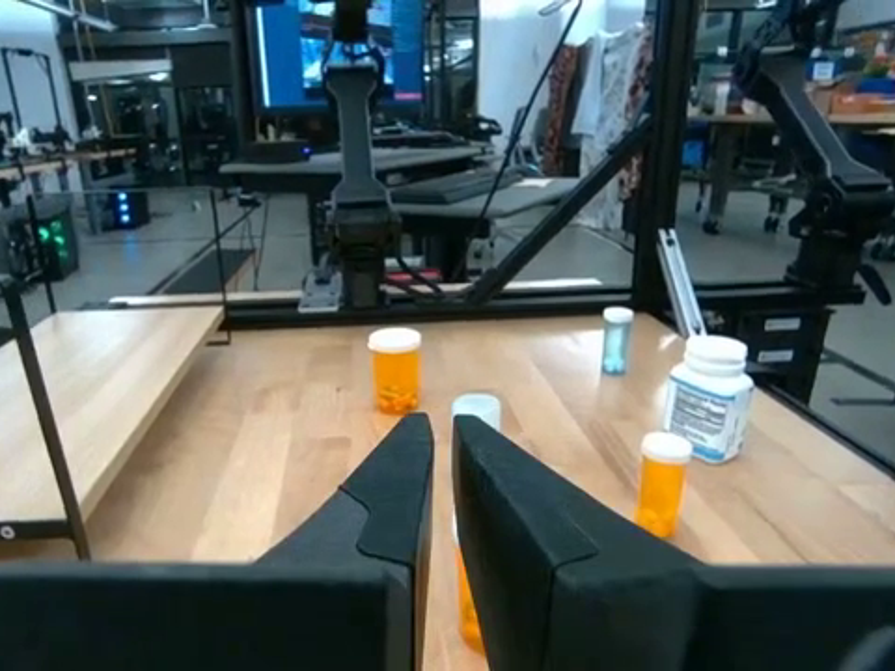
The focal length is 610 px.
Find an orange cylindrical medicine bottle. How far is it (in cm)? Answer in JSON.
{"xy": [664, 448], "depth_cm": 33.9}
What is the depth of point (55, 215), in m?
4.806
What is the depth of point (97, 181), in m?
4.792
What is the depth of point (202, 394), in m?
0.578
